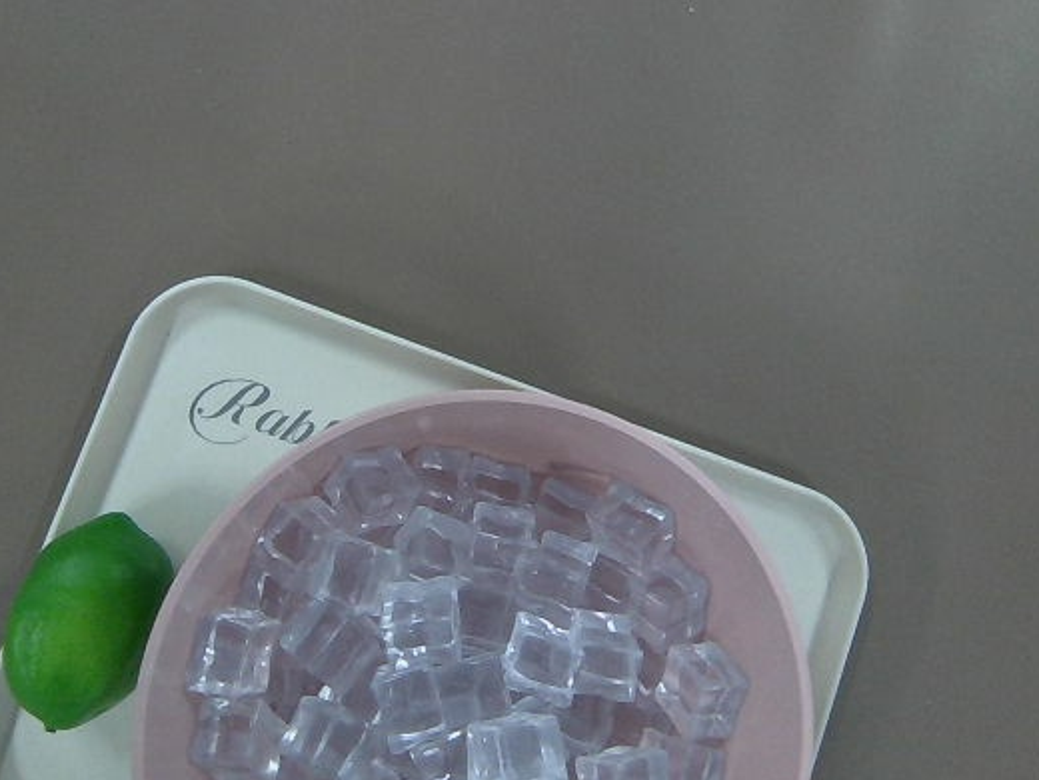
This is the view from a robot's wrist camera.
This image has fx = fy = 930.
Prompt: From this photo, how wide is the ice @ (702, 693)? Tell me briefly.
Response: It's about 27 mm across.

Prompt: Report the depth value at the bowl @ (542, 433). Tell me briefly.
Response: Approximately 308 mm.

Prompt: Compute the depth of the ice @ (702, 693) in camera coordinates. Tell me briefly.
Response: The camera is 309 mm from the ice @ (702, 693).

